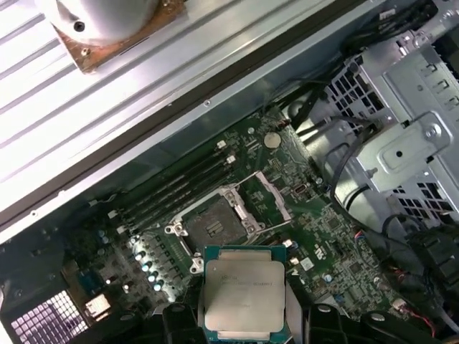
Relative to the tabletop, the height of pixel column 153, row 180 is 2 centimeters.
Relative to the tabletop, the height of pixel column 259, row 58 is 17 centimeters.
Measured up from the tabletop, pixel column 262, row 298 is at 20 centimeters.
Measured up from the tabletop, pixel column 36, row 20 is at 0 centimeters.
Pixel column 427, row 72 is 10 centimeters above the tabletop.
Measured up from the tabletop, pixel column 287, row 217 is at 2 centimeters.
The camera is 36 centimeters above the tabletop.
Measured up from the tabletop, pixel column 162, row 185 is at 2 centimeters.
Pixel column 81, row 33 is 3 centimeters above the tabletop.
